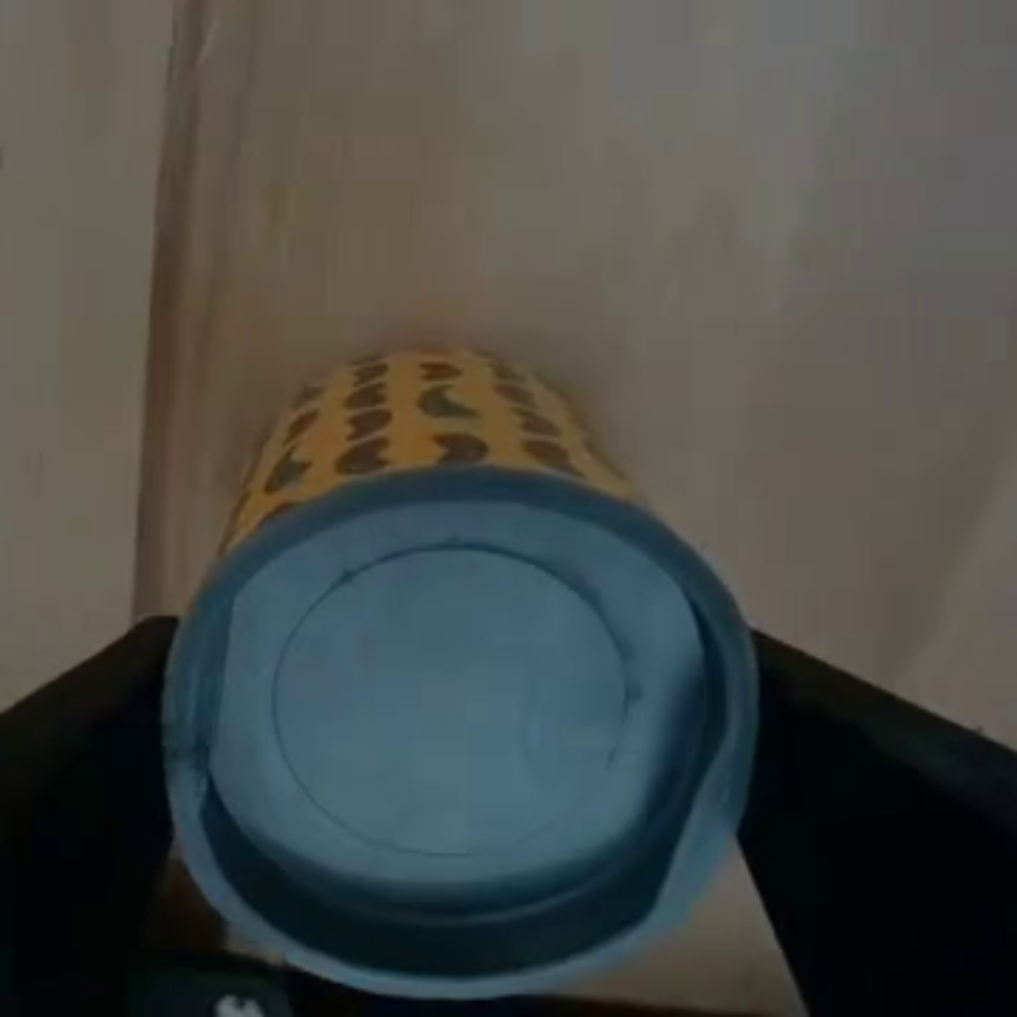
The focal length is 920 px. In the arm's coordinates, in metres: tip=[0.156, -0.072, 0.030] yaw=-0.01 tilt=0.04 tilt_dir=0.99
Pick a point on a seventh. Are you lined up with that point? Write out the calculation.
Seventh: at (444, 679)
Spot straight below the gripper: (466, 677)
Offset right in the image ≈ -0.003 m
Offset up in the image ≈ 0.005 m
Image right, in the arm's axes = (cos(yaw), sin(yaw)) = (cos(-0.01), sin(-0.01)) = (1.000, -0.010)
Image up, in the arm's axes = (-sin(yaw), cos(yaw)) = (0.010, 1.000)
Move = offset right × image right + offset up × image up = -0.003 × (1.000, -0.010) + 0.005 × (0.010, 1.000) = (-0.003, 0.005) m
Goal = tip + move = (0.156, -0.072) + (-0.003, 0.005) = (0.153, -0.067) m
Length of the move = √((-0.003)² + 0.005²) = 0.006 m
Lined up (within 0.02 m)? 0.006 < 0.02, so yes
